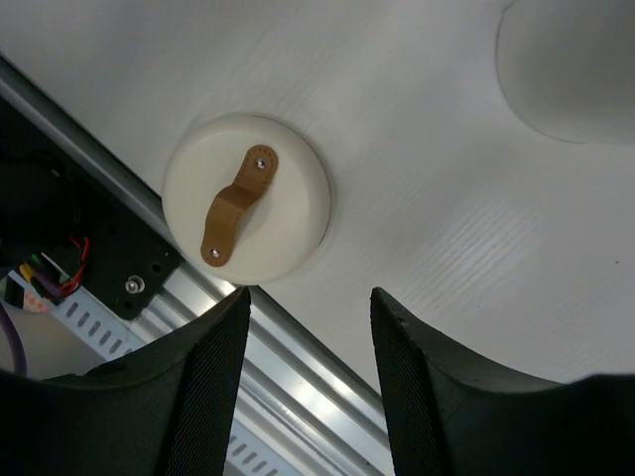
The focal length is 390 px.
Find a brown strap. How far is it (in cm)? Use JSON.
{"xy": [236, 203], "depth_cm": 21.6}
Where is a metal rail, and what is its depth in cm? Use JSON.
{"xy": [299, 346], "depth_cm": 28.1}
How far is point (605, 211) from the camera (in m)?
0.224
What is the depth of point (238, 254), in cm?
24.2
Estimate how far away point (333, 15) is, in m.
0.218
